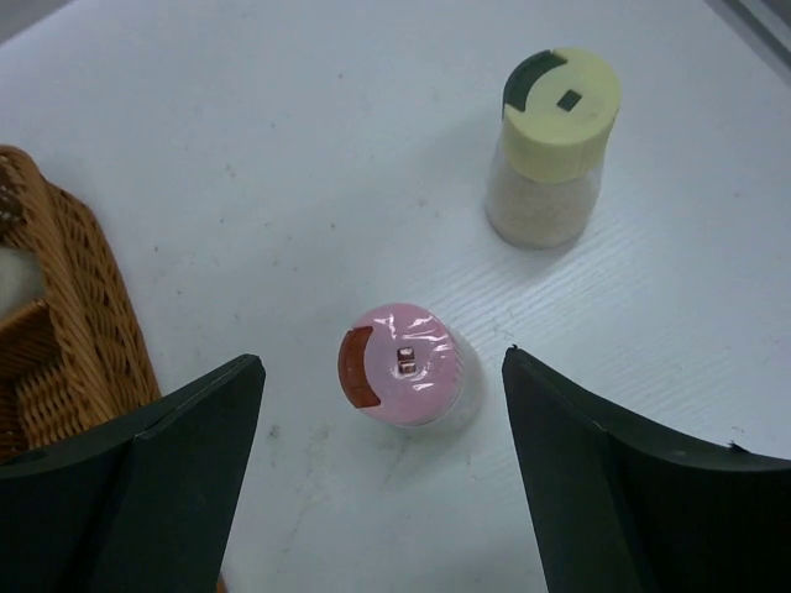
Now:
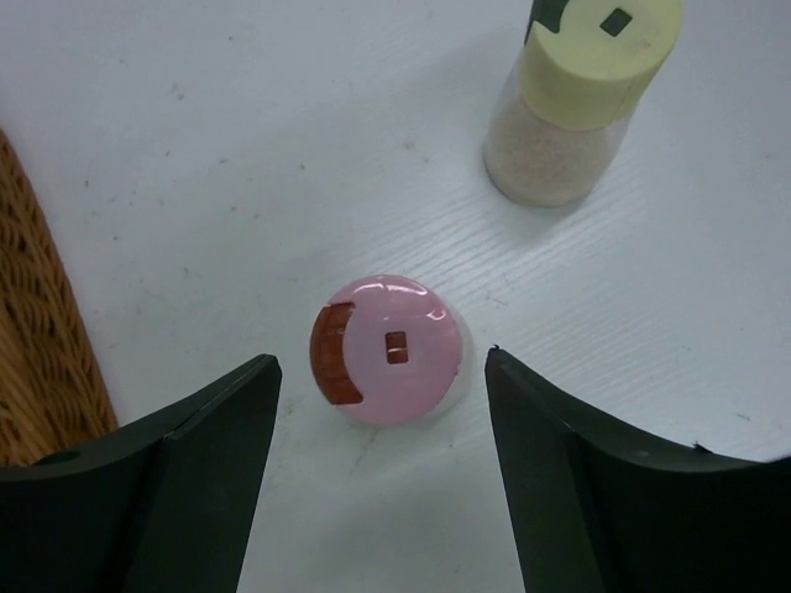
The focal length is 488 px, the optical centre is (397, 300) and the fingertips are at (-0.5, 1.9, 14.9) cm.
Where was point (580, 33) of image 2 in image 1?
[541, 111]
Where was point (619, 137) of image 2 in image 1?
[598, 187]
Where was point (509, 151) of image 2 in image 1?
[505, 203]
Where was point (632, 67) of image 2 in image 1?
[585, 133]
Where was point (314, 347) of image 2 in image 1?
[341, 365]
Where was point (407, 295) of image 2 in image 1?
[415, 319]
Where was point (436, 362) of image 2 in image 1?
[441, 371]
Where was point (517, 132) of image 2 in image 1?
[510, 188]
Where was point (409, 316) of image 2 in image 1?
[417, 334]
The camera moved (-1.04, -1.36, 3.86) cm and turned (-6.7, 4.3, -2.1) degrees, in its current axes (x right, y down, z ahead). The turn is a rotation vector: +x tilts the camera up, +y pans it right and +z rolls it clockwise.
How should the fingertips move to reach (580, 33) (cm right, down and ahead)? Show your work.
In image 1: (541, 111)
Lens distortion: small
Corrected for the turn = (541, 111) rotated by (6.7, -4.3, 2.1) degrees = (517, 52)
Disparity in x = 517 − 580 = -63 px
Pixels from centre = 517 − 397 = 120 px
Depth = (focal length × move right − pixels from centre × move ahead) ÷ disparity = (488 × (-1.04) − 120 × 3.86) ÷ (-63) = (-507.52 − 463.2) ÷ (-63) = -970.72 ÷ (-63) = 15.4 cm
Right of the camera = (x − centre x) × depth ÷ focal length = (580 − 397) × 15.4 ÷ 488 = 5.8 cm
Down from the camera = (y − centre y) × depth ÷ focal length = (33 − 300) × 15.4 ÷ 488 = -8.4 cm
Offset = (right, down, depth) − fingertips = (5.8, -8.4, 15.4) − (-0.5, 1.9, 14.9) = (6.3, -10.3, 0.5) cm
Between the fingers? no
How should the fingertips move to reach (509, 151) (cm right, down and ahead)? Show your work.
In image 1: (505, 203)
Lens distortion: small
Corrected for the turn = (505, 203) rotated by (6.7, -4.3, 2.1) degrees = (474, 147)
Disparity in x = 474 − 509 = -35 px
Pixels from centre = 474 − 397 = 77 px
Depth = (focal length × move right − pixels from centre × move ahead) ÷ disparity = (488 × (-1.04) − 77 × 3.86) ÷ (-35) = (-507.52 − 297.22) ÷ (-35) = -804.74 ÷ (-35) = 23.0 cm
Right of the camera = (x − centre x) × depth ÷ focal length = (509 − 397) × 23.0 ÷ 488 = 5.3 cm
Down from the camera = (y − centre y) × depth ÷ focal length = (151 − 300) × 23.0 ÷ 488 = -7.0 cm
Offset = (right, down, depth) − fingertips = (5.3, -7.0, 23.0) − (-0.5, 1.9, 14.9) = (5.8, -8.9, 8.1) cm
Between the fingers? no
